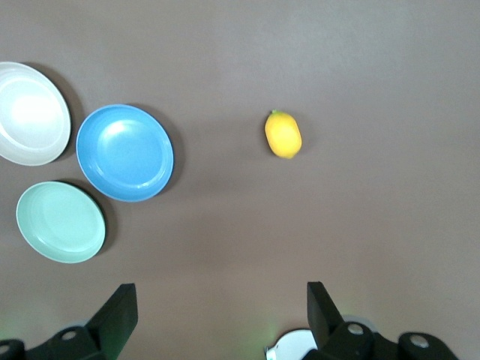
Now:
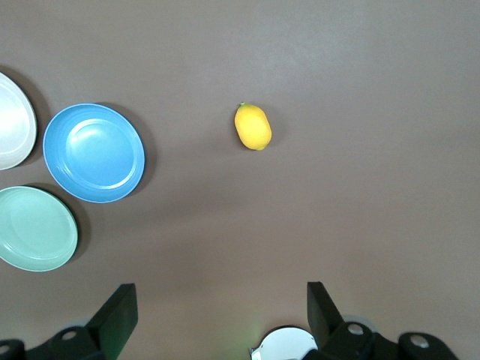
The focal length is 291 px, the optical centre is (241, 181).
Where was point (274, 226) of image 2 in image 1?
[297, 232]
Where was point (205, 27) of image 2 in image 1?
[240, 32]
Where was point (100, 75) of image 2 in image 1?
[134, 76]
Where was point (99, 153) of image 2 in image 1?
[129, 153]
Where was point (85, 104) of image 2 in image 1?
[118, 105]
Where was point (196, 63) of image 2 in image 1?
[229, 68]
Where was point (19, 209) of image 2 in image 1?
[51, 203]
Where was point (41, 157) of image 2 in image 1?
[74, 154]
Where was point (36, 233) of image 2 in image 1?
[66, 227]
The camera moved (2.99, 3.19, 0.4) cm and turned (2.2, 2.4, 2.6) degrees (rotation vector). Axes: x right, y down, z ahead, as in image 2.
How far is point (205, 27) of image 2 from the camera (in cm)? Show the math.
In image 1: (240, 32)
Lens distortion: small
Corrected for the turn = (240, 32) rotated by (-2.2, -2.4, -2.6) degrees = (222, 46)
Parallax in y = 46 - 27 = 19 px
Pixels from centre = 46 - 181 = -135 px
Depth = (focal length · move down - pixels from centre · move ahead) / parallax = (291 · 3.19 - (-135) · 0.4) / 19 = (928.29 - (-54)) / 19 = 982.29 / 19 = 51.7 cm
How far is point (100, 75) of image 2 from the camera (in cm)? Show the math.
In image 1: (134, 76)
Lens distortion: small
Corrected for the turn = (134, 76) rotated by (-2.2, -2.4, -2.6) degrees = (117, 92)
Parallax in x = 117 - 100 = 17 px
Pixels from centre = 117 - 241 = -124 px
Depth = (focal length · move right - pixels from centre · move ahead) / parallax = (291 · 2.99 - (-124) · 0.4) / 17 = (870.09 - (-49.6)) / 17 = 919.69 / 17 = 54.1 cm
